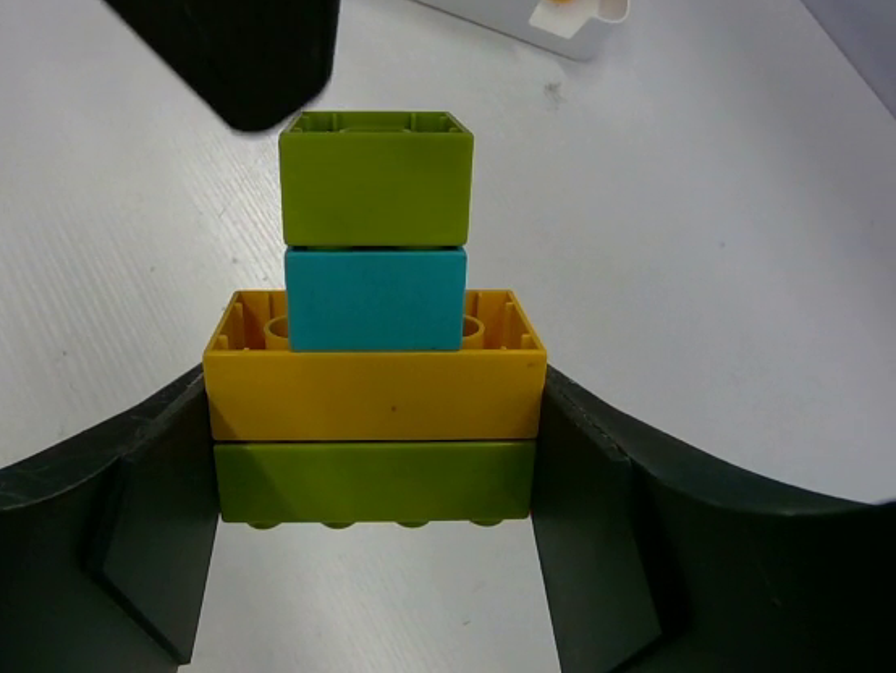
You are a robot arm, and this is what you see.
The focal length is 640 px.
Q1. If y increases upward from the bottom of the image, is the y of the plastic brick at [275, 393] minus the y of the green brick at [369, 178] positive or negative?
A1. negative

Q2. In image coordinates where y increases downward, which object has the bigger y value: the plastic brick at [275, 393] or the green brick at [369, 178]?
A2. the plastic brick

